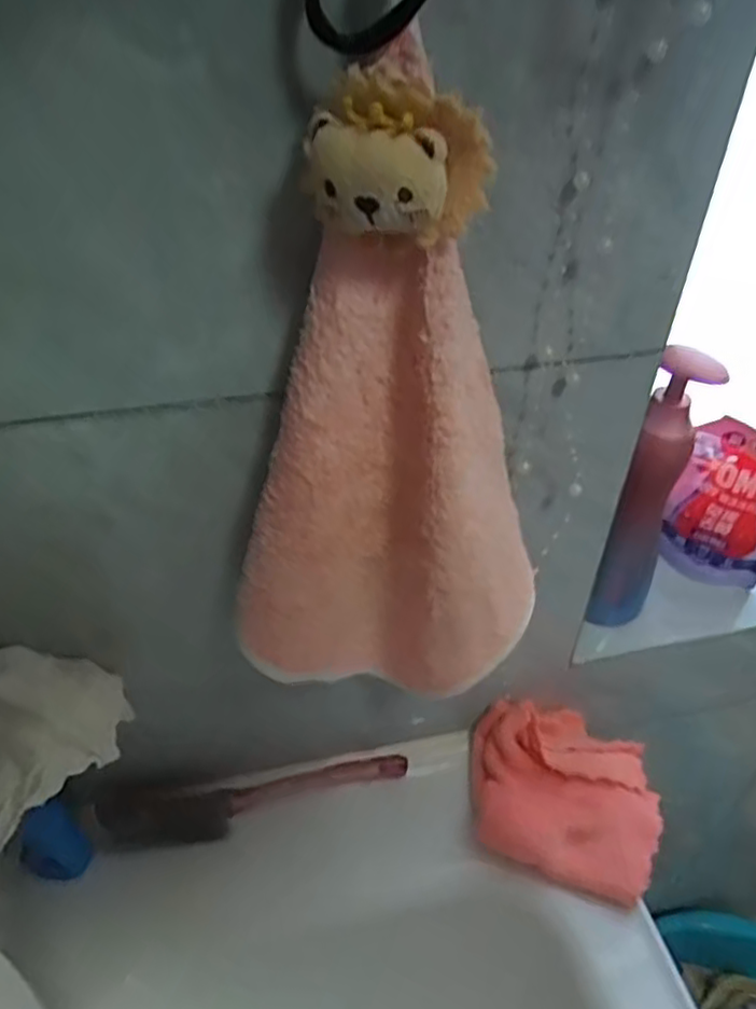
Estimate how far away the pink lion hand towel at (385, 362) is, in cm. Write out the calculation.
Edges: (433, 120), (351, 677)
Actual size ≈ 27.7 cm
Size in the image = √((433 − 351)² + (677 − 120)²) = 563 px
Focal length ≈ 710 px
Depth = focal length × actual size ÷ size in the image = 710 × 27.7 ÷ 563 = 34.9 cm
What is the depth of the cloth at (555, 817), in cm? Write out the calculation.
Edges: (566, 708), (566, 887)
Actual size ≈ 14.1 cm
Size in the image = 887 − 708 = 179 px
Depth = focal length × actual size ÷ size in the image = 710 × 14.1 ÷ 179 = 55.9 cm
